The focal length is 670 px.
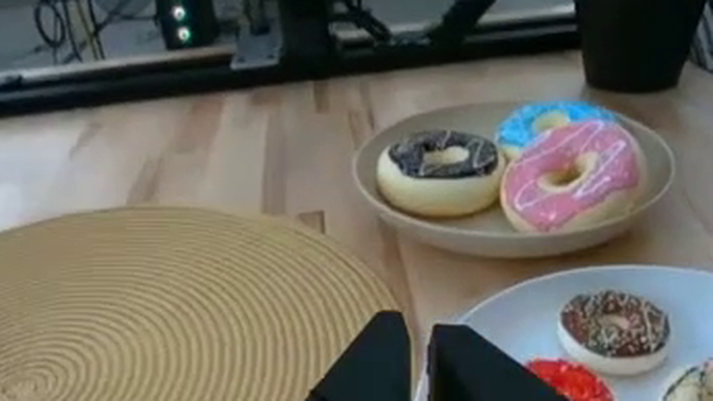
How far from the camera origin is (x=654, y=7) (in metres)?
0.551

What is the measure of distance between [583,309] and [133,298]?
0.791 feet

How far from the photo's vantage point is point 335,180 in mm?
489

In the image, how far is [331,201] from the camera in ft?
1.510

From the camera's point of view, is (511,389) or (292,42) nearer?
(511,389)

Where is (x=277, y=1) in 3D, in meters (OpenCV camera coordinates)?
(-0.077, -0.196, 0.667)

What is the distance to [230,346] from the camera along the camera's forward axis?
0.332 metres

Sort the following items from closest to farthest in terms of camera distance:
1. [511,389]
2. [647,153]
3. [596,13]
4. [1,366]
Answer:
1. [511,389]
2. [1,366]
3. [647,153]
4. [596,13]

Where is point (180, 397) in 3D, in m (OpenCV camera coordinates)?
(-0.080, 0.090, 0.302)

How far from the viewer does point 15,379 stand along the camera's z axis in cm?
32.3

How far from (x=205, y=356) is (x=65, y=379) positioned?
0.068 metres

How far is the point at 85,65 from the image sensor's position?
0.775 meters

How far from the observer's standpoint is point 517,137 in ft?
1.449

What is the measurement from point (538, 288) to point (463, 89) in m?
0.350

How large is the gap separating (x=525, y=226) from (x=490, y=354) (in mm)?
293

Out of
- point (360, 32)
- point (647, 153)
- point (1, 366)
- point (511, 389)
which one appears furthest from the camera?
point (360, 32)

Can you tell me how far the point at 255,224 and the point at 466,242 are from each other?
0.148 metres

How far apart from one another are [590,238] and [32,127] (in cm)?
54.1

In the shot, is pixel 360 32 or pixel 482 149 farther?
pixel 360 32

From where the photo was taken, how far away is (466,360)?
0.280 ft

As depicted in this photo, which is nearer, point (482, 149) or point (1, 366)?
point (1, 366)

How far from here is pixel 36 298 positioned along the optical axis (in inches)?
15.10

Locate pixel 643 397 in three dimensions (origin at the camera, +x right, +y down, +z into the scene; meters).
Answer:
(0.118, 0.081, 0.269)
